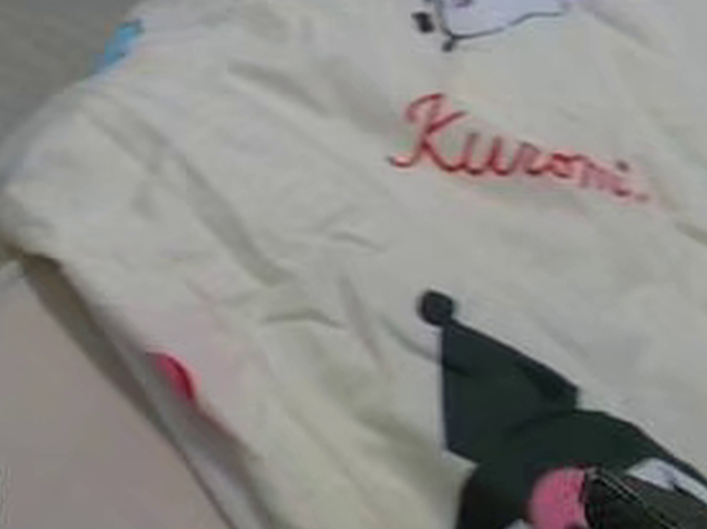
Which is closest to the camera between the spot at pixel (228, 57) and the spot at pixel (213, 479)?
The spot at pixel (213, 479) is closest.
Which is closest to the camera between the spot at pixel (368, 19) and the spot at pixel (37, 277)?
The spot at pixel (37, 277) is closest.
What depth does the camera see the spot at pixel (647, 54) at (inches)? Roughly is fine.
That's 25 inches.
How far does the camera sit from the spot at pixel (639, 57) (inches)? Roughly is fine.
Depth: 25 inches.
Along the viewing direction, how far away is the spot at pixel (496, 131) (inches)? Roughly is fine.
Approximately 23 inches.
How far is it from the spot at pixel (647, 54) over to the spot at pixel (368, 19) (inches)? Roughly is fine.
That's roughly 6 inches.
